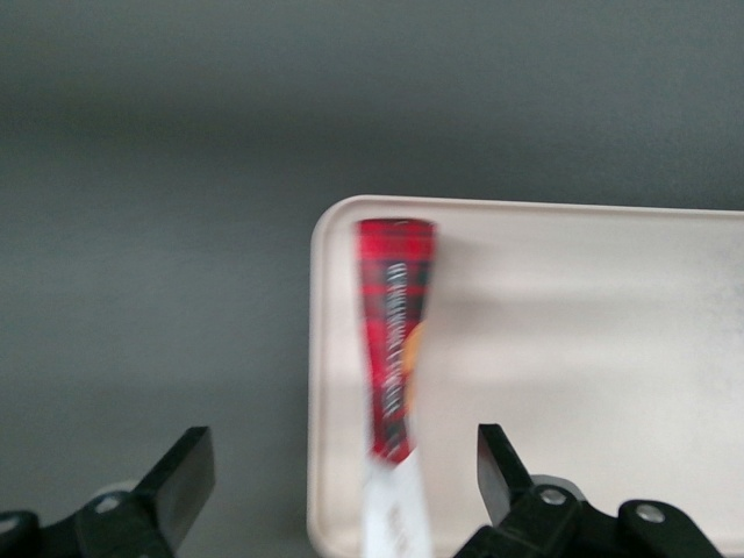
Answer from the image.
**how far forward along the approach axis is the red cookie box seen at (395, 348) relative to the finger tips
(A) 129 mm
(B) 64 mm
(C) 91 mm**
C

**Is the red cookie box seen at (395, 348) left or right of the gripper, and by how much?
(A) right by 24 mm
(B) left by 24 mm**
A

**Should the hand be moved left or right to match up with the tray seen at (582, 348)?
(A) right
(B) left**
A

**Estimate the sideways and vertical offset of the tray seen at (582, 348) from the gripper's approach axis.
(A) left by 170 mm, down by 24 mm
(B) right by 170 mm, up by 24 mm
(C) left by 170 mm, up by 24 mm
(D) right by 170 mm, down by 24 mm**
D

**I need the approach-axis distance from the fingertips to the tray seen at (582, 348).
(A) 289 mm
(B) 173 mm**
B

